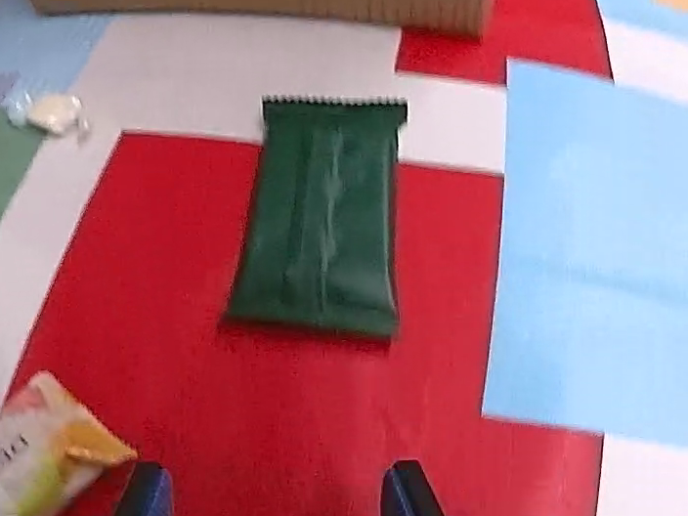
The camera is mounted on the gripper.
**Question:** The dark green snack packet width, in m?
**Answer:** ~0.048 m

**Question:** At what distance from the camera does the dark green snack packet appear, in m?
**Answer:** ~0.192 m

